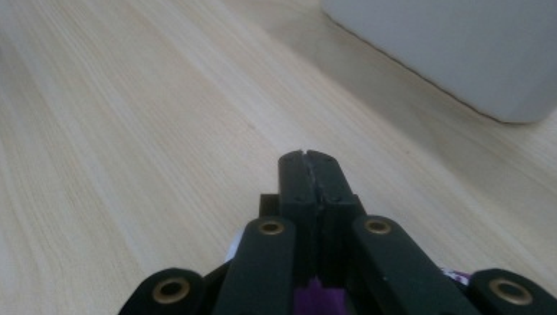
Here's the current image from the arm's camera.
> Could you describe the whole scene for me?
A black gripper with brass-coloured rings at its joints reaches in from the bottom over a pale wood-grain surface. A whitish object with a rounded corner is partly visible at the upper right, and a bit of something purple shows beneath the gripper. Most of the surface is empty.
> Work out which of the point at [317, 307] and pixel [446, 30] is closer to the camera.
the point at [317, 307]
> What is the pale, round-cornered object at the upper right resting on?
A light wood-grain surface
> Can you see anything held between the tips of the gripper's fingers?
No, the fingertips look closed together with nothing visible between them.
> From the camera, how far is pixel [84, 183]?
roughly 0.16 metres
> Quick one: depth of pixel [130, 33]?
roughly 0.21 metres
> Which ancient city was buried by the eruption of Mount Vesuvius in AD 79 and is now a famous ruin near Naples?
Pompeii was buried by that eruption.
